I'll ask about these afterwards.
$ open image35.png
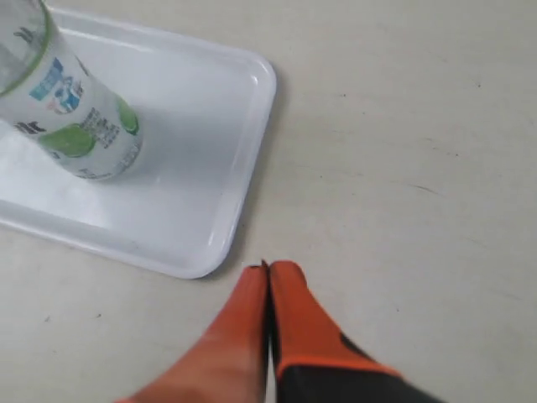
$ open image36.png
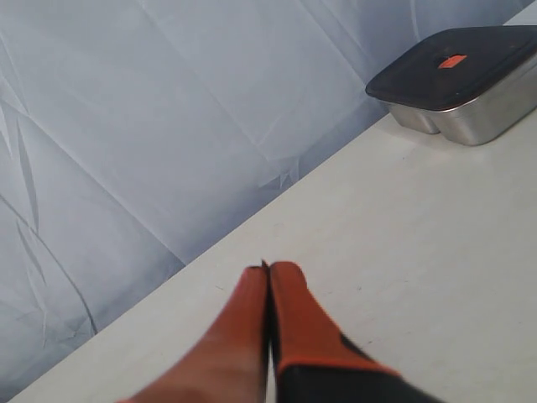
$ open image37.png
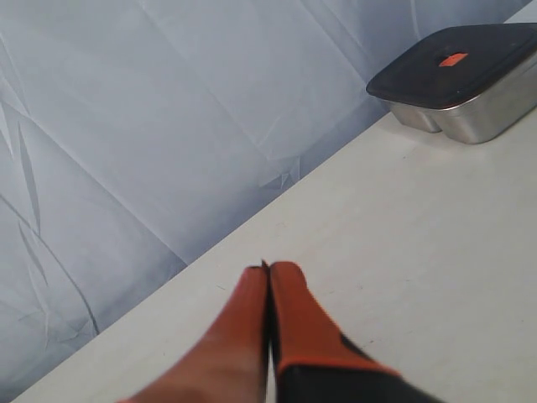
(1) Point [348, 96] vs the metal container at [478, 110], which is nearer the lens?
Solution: The metal container at [478, 110].
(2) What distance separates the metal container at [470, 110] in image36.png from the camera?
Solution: 43 centimeters.
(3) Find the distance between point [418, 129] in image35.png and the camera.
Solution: 34 centimeters.
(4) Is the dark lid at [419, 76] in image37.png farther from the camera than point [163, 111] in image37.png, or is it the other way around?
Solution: Point [163, 111] in image37.png.
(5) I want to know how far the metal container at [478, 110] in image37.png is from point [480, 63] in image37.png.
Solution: 6 centimeters.
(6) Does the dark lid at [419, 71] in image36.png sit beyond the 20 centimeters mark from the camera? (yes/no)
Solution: Yes.
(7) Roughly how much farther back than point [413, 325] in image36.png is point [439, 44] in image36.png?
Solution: 24 centimeters.
